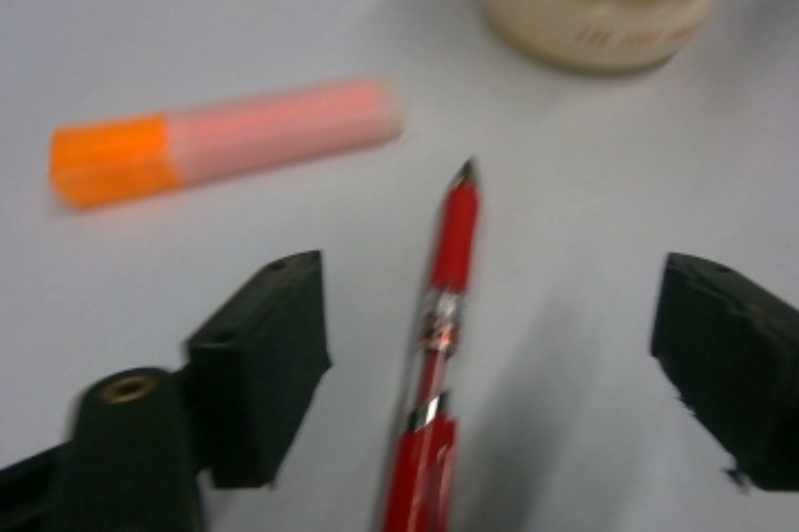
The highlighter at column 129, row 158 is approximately 2.5 centimeters in width.
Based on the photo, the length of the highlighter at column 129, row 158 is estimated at 11.3 centimeters.
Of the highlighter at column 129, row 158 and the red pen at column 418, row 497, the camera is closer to the red pen.
